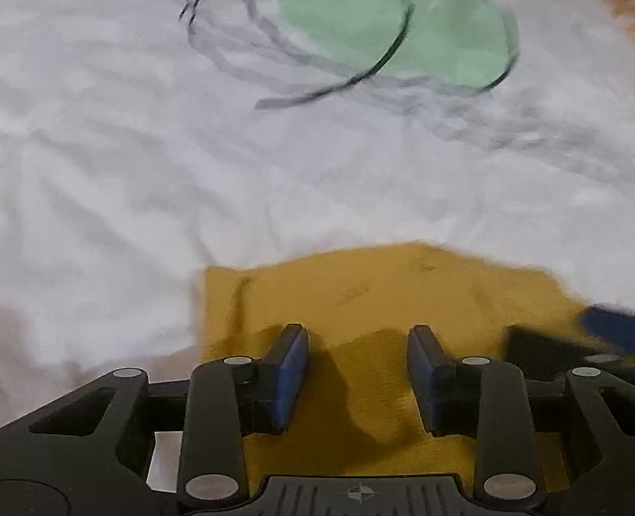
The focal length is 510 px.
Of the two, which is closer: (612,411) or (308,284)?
(612,411)

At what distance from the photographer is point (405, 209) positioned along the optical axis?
22.8 cm

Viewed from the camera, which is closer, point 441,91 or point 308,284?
point 308,284

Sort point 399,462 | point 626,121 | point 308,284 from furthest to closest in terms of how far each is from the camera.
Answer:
point 626,121 → point 308,284 → point 399,462

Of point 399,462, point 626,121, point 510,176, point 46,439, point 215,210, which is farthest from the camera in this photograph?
point 626,121

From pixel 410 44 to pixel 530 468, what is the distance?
328 mm

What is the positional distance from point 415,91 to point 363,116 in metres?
0.050

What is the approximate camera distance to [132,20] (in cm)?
27.7

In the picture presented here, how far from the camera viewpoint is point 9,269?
6.14 inches

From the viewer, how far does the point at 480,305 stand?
0.167 meters

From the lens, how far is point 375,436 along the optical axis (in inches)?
5.29

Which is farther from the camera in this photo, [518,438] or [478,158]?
[478,158]

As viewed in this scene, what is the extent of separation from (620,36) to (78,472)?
671 mm

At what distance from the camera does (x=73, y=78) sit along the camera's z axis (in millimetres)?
227

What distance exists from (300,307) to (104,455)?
9.5 cm

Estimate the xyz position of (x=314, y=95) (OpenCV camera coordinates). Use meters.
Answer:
(-0.003, -0.090, 0.271)

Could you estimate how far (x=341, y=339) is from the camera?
0.151 meters

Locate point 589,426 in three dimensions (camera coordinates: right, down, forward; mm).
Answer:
(44, 29, 71)

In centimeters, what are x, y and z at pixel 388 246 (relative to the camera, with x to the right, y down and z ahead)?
(2.7, -0.5, 19.3)

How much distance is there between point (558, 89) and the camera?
33.8 centimetres

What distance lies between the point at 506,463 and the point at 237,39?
11.63 inches

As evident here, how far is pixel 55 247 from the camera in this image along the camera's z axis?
167mm

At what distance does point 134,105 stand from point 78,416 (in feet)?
0.602
